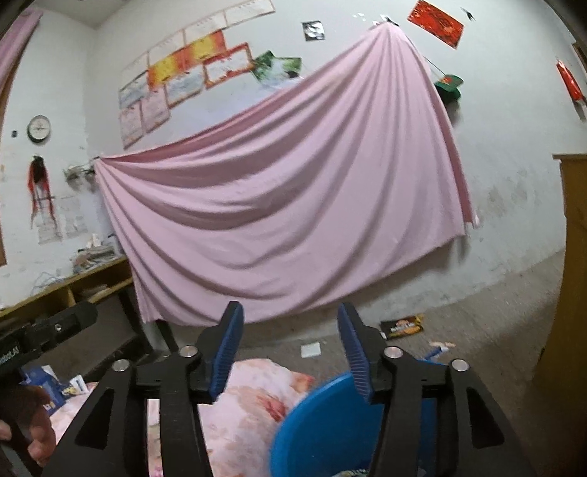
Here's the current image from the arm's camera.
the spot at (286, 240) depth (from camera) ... 102.8 centimeters
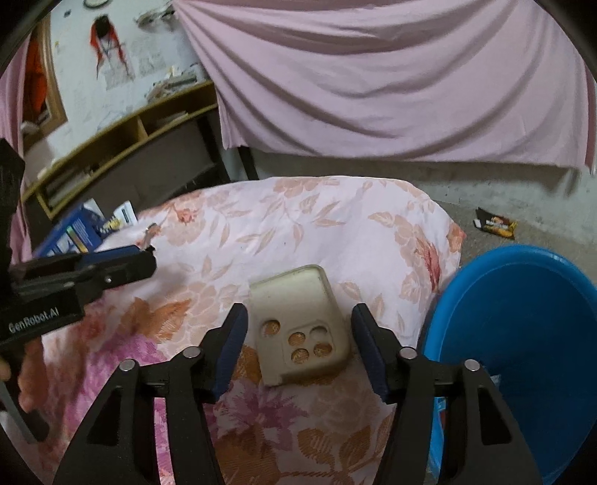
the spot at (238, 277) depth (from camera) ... 17.6 centimeters
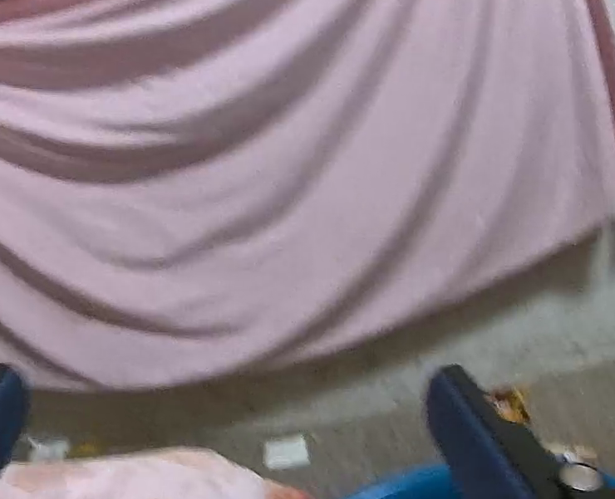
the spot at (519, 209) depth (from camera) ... 98.8 centimeters
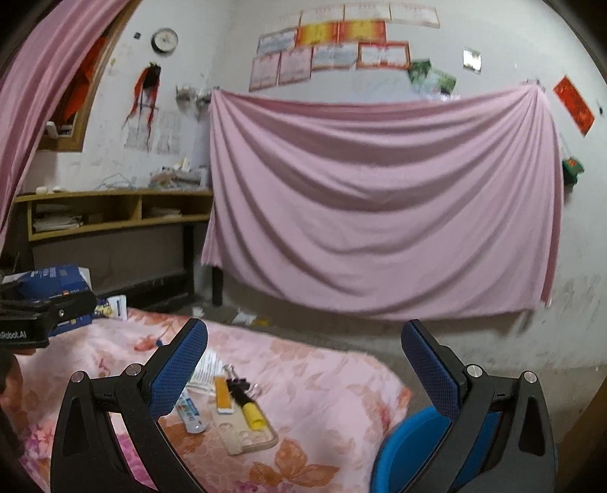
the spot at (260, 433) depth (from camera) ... 16.3 centimeters
